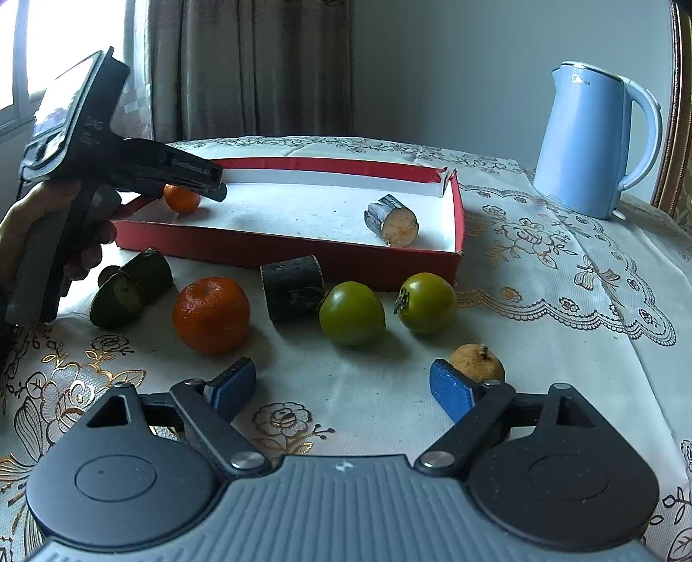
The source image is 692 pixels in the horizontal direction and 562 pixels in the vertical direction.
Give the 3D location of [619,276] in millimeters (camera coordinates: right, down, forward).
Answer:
(281, -11, 239)

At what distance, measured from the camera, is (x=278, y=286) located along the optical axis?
17.7 centimetres

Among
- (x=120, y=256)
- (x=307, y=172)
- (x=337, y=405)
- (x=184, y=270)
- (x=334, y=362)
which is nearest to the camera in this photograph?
(x=337, y=405)

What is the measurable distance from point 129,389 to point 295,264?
0.12 meters

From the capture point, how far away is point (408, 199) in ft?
1.11

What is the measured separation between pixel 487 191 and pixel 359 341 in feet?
1.11

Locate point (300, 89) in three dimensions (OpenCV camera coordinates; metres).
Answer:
(-0.165, -0.782, 1.099)

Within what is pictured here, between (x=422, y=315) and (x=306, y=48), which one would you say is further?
(x=306, y=48)

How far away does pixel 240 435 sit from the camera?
2.60 inches

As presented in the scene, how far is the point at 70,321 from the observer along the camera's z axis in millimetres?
178

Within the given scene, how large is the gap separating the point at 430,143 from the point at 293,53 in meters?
0.64

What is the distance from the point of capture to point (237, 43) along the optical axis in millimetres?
759

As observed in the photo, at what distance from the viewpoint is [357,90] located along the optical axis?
118.5 centimetres

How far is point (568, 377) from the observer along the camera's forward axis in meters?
0.15

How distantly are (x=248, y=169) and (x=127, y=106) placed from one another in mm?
731

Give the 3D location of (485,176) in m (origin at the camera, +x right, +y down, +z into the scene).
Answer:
(0.226, -0.176, 0.457)

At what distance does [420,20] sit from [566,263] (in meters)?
1.18

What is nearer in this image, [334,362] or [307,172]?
[334,362]

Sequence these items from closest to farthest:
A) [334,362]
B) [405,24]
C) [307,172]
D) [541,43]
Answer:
[334,362] < [307,172] < [541,43] < [405,24]

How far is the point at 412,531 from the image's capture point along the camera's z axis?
3.9 centimetres

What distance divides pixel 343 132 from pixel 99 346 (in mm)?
1376

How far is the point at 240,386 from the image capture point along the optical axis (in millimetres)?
120

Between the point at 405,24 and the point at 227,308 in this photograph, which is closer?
the point at 227,308
